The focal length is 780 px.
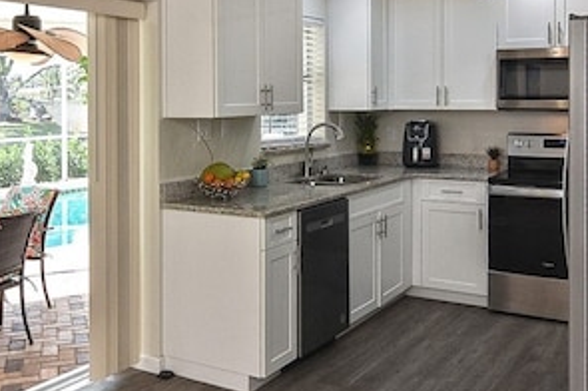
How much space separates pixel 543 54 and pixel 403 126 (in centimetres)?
133

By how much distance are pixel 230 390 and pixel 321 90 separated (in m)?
2.72

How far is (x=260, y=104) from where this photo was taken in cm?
456

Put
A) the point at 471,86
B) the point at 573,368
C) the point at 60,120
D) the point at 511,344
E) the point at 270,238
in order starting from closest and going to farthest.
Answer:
1. the point at 573,368
2. the point at 270,238
3. the point at 511,344
4. the point at 471,86
5. the point at 60,120

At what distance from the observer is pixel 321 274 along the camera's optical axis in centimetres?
450

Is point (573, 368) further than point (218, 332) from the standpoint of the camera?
No

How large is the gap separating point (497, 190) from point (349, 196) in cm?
122

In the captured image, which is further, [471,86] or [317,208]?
[471,86]

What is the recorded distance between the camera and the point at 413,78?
6135 mm

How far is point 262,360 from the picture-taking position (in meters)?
3.99

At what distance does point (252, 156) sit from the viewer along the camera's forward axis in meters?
5.12

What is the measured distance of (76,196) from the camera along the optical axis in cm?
843

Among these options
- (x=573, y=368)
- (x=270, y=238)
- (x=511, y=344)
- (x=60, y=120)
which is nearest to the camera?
(x=573, y=368)

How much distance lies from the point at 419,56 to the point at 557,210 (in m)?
1.63

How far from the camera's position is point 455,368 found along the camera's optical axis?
14.8 ft

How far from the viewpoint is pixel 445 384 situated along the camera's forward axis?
4.26 meters

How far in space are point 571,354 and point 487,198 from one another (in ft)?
8.68

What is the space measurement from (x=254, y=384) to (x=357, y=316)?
47.2 inches

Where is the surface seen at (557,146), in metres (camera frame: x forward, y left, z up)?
(5.71, -1.87, 0.36)

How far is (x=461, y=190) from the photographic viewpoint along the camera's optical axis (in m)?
5.70

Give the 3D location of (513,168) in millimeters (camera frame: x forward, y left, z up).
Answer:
(5890, -1613, 205)

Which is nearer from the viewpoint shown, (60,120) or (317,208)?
(317,208)

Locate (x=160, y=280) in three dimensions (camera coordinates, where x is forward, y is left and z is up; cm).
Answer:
(429, 74, -47)
